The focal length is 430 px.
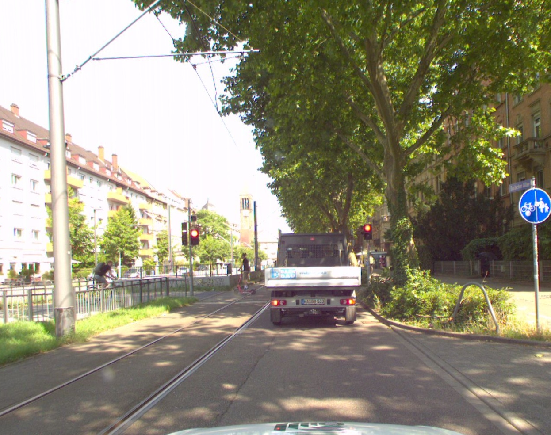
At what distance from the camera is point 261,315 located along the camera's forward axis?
12.0 meters

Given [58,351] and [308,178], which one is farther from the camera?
[308,178]

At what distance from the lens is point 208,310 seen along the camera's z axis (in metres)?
13.9

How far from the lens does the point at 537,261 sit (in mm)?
17477

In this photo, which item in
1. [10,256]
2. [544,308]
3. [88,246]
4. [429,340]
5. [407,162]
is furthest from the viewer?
[10,256]

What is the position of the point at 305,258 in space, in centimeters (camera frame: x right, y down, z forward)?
(86, 116, 1169)

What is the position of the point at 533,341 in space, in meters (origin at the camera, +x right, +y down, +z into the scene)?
(4.14, 1.97, 6.44)

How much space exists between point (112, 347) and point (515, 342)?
716cm

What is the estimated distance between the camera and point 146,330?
10.0 meters

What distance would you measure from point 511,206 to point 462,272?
5.35 metres

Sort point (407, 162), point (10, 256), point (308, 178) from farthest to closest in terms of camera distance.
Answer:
1. point (10, 256)
2. point (308, 178)
3. point (407, 162)

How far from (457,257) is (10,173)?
4546 cm

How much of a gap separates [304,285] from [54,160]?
5608 millimetres

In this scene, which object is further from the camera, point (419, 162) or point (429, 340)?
point (419, 162)

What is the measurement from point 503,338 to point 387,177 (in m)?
8.81

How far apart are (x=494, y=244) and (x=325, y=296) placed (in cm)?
1878

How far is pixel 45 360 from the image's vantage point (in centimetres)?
699

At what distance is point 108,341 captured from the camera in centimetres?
865

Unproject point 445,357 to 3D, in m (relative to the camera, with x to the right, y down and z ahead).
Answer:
(2.56, 2.07, 6.08)

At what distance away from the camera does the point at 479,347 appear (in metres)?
6.52

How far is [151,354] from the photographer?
23.8 feet

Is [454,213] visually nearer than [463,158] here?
No

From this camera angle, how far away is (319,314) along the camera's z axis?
10210 mm
